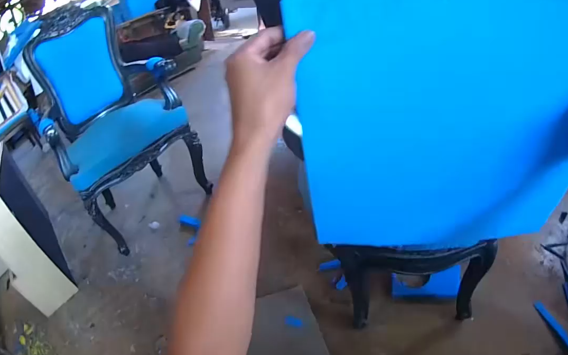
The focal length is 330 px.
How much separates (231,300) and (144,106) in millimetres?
1495

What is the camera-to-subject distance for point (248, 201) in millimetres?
287

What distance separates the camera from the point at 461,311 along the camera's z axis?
32.53 inches

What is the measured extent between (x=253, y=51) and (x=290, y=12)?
2.19 inches

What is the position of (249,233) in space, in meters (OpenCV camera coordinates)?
(-0.031, 0.050, 0.290)

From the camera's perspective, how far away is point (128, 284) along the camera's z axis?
3.991 ft

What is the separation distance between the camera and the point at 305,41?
30.0 cm

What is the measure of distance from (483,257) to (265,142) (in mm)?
658

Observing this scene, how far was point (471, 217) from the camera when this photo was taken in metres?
0.442

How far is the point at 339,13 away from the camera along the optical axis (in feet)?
0.958

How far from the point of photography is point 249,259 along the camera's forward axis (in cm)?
29.3

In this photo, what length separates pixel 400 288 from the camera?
98.2 cm

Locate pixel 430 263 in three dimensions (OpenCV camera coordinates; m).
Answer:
(0.334, 0.195, 0.671)

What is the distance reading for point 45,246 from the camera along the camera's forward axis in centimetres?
136.4

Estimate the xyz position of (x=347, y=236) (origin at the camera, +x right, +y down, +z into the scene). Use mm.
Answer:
(101, 95, 510)

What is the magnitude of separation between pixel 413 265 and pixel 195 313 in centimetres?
56.8
